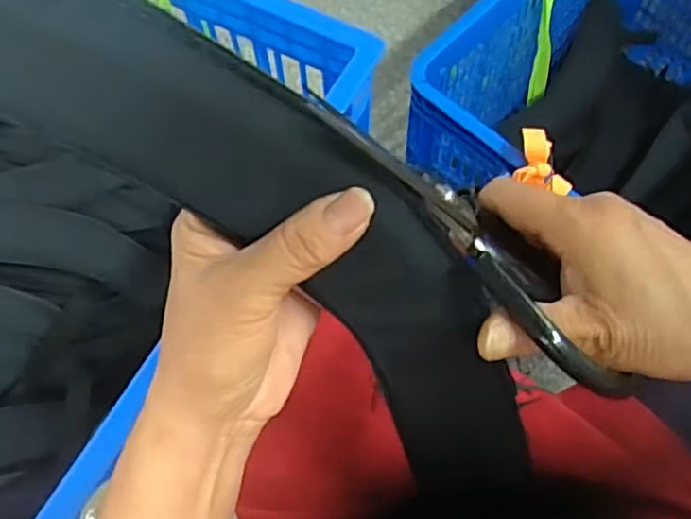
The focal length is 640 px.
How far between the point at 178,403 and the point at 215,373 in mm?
22

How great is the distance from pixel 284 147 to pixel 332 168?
0.060 ft

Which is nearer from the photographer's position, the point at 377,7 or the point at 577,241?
the point at 577,241

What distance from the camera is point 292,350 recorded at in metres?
0.28

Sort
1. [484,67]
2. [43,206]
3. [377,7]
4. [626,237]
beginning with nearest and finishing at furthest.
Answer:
[626,237], [43,206], [484,67], [377,7]

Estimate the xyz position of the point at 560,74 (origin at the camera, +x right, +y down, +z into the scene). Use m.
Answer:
(0.341, -0.290, 1.009)

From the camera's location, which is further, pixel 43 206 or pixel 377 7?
pixel 377 7

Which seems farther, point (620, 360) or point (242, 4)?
point (242, 4)

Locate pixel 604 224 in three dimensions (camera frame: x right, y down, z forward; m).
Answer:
(0.105, -0.014, 0.253)

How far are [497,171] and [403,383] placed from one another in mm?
495

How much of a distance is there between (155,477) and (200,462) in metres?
0.02

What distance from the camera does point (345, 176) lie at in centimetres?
23.4

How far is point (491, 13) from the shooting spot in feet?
2.60

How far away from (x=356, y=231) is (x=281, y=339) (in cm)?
7.2

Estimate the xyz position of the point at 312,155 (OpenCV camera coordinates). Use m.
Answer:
(-0.011, -0.036, 0.231)

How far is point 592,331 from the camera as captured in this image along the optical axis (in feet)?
0.82

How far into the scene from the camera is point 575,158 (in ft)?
3.14

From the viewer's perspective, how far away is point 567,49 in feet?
3.30

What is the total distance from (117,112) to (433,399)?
0.18 meters

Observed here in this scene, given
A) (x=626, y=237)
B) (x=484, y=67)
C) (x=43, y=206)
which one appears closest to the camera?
(x=626, y=237)

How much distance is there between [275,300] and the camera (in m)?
0.24

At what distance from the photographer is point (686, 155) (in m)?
0.89

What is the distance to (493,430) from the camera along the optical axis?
12.23 inches
